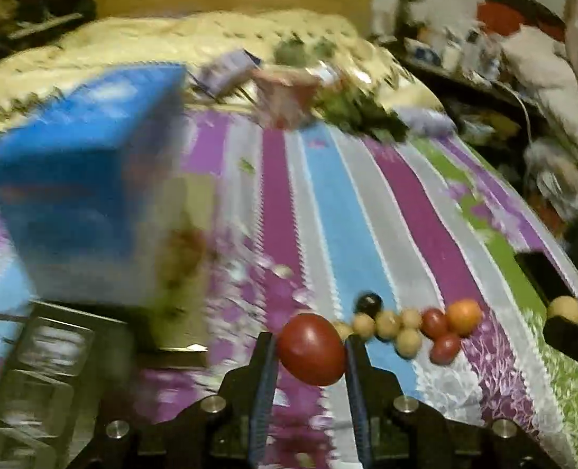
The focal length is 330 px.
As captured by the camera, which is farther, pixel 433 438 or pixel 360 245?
pixel 360 245

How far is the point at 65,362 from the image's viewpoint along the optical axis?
13.1 cm

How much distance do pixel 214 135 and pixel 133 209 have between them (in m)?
0.435

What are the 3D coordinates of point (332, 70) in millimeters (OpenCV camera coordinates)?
(92, -380, 679)

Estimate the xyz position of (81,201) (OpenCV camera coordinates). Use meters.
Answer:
(-0.096, -0.017, 0.128)

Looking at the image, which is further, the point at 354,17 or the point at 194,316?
the point at 354,17

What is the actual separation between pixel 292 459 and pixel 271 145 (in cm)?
47.6

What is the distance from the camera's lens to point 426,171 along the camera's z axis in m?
0.535

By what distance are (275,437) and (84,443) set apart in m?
0.144

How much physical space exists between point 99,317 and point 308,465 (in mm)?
174

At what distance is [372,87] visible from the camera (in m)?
0.709

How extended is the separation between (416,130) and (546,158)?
978 millimetres

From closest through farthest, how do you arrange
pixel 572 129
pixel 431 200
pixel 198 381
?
pixel 198 381 < pixel 431 200 < pixel 572 129

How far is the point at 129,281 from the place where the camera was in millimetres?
163

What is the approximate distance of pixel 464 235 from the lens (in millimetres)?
412

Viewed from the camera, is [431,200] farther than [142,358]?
Yes

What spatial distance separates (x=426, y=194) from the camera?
482 mm

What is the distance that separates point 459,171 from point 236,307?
49.3 cm

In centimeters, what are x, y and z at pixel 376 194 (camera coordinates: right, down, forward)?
(12.7, -6.1, 46.6)

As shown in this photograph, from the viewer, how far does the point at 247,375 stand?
0.087 meters

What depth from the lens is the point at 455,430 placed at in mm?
63

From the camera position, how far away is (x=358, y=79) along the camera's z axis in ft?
2.317

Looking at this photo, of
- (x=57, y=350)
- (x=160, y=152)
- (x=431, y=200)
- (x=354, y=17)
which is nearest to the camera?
(x=57, y=350)
